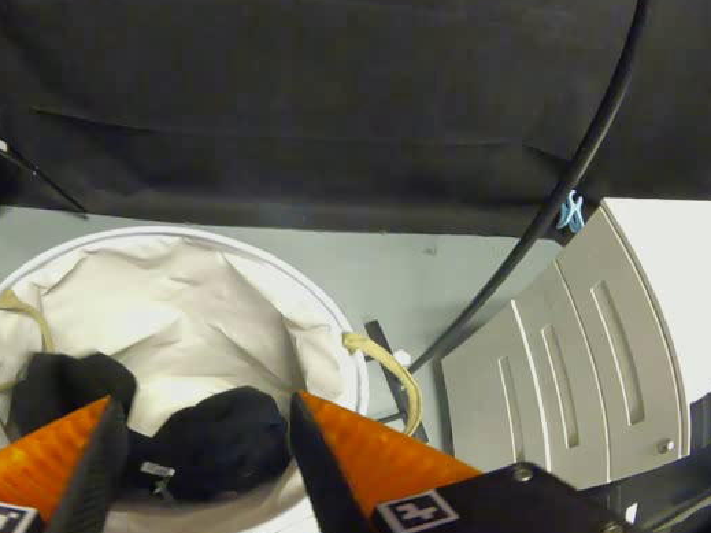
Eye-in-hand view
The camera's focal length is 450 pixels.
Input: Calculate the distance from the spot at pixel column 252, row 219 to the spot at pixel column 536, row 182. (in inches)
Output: 31.3 inches.
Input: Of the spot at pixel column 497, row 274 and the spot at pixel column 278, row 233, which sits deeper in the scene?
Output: The spot at pixel column 278, row 233.
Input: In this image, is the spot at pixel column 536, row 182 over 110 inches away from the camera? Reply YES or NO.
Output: NO.
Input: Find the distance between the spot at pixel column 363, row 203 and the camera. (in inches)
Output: 43.3 inches.
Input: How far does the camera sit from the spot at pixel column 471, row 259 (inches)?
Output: 51.3 inches.
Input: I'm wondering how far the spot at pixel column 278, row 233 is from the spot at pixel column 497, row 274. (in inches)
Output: 26.0 inches.
